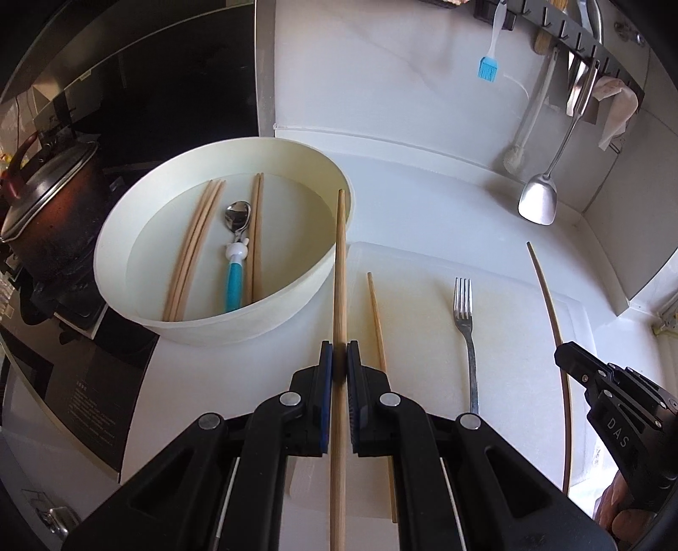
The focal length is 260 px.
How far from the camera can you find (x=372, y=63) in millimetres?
312

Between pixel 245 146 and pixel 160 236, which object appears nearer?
pixel 160 236

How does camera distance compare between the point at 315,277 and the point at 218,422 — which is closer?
the point at 218,422

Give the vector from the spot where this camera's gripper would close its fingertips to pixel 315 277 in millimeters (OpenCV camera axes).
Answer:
(-18, -39, 64)

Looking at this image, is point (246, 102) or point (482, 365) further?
point (246, 102)

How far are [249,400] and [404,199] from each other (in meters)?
0.34

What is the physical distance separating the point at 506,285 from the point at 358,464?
0.27 metres

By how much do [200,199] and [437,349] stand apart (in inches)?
13.49

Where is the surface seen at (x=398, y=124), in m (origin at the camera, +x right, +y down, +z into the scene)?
(0.107, -0.287, 0.399)

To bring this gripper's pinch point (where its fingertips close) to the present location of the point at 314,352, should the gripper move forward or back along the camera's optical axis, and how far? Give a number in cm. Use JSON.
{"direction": "forward", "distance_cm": 9.7}

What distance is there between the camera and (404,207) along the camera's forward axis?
1.190ft

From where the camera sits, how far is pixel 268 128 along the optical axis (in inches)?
15.80

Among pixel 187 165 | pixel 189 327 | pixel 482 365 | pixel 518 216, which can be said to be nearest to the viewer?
pixel 189 327

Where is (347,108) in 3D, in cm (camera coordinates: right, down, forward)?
(1.5, -31.1, 38.9)

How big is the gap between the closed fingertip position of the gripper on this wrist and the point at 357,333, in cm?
10.6

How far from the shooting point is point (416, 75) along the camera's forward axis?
1.039ft

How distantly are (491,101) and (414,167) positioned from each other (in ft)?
0.68

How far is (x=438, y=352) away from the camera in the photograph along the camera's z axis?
228 millimetres

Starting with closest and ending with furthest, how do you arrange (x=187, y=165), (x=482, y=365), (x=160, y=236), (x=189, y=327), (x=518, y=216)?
(x=189, y=327)
(x=482, y=365)
(x=160, y=236)
(x=187, y=165)
(x=518, y=216)

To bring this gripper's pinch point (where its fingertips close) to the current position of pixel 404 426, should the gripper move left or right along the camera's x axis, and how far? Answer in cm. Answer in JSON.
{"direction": "right", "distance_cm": 1.8}

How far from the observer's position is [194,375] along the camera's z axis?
7.96 inches

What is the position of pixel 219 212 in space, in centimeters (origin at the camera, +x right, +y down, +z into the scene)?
(-15.1, -8.9, 29.4)

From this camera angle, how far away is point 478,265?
309 millimetres

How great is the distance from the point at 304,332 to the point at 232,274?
0.09 meters

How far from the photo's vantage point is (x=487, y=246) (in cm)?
33.6

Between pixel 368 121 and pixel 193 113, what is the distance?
1.048 ft

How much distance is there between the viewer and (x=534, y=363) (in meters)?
0.22
